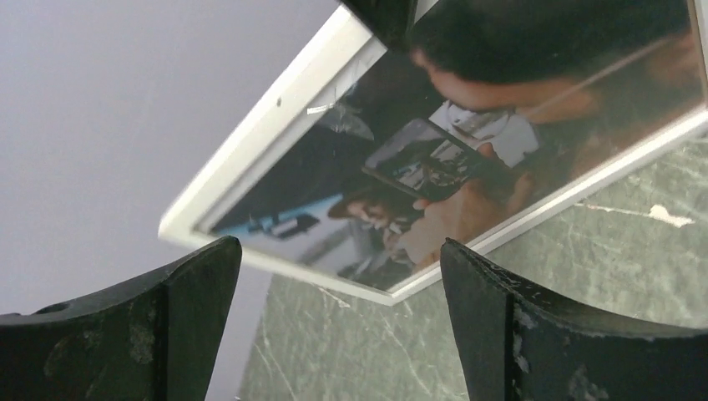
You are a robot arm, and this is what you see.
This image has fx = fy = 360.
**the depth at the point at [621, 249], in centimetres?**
37 centimetres

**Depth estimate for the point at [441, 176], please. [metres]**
0.34 metres

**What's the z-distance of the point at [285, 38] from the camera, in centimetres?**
67 centimetres

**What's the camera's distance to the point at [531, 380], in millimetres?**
75 millimetres

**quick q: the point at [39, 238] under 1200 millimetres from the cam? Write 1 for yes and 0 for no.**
1

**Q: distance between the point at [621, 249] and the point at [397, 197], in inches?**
9 inches

